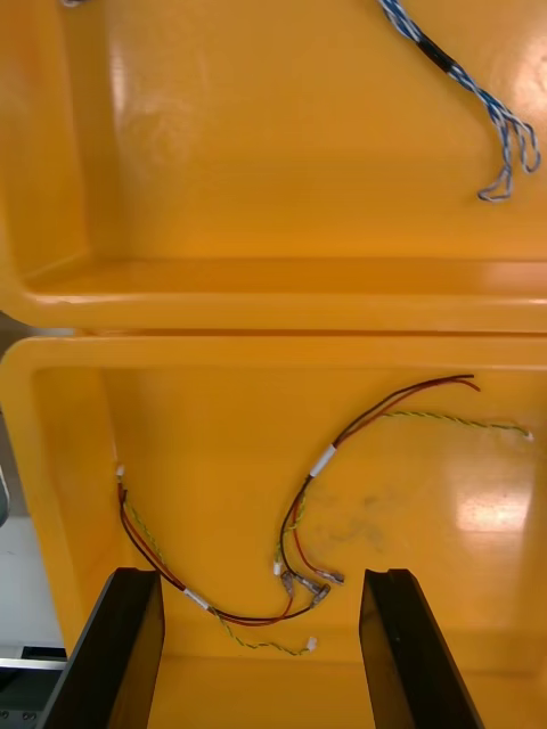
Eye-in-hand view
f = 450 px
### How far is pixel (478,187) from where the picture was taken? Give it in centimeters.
It's roughly 21.7 cm from the lens.

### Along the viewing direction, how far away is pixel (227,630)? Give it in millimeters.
Its depth is about 334 mm.

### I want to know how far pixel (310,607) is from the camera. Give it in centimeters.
31.8 cm or so.

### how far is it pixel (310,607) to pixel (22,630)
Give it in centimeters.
Approximately 23.3 cm.

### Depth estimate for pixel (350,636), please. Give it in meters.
0.330 m.

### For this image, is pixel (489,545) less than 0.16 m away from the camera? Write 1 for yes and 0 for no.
0

